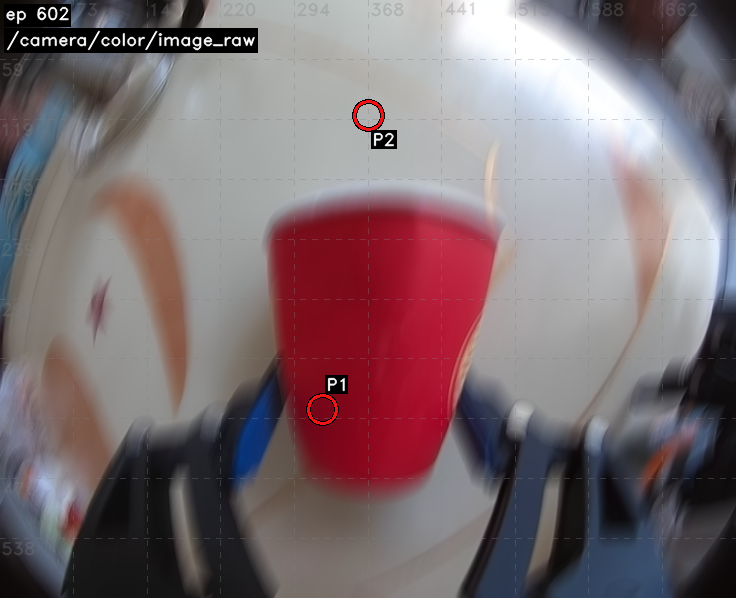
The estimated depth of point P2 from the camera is 0.145 metres.
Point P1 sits 0.079 metres from the camera.
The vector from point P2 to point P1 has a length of 0.157 metres.
